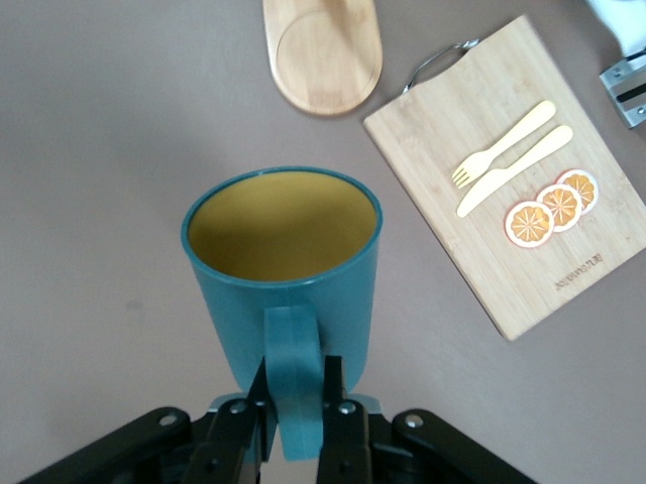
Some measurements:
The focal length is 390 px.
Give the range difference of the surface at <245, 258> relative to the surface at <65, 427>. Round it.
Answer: -27 cm
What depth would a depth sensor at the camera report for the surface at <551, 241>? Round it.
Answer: 48 cm
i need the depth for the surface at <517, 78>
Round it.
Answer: 48 cm
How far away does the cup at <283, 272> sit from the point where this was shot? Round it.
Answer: 22 cm
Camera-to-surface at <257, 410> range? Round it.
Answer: 12 cm
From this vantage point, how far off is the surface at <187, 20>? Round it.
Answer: 47 cm
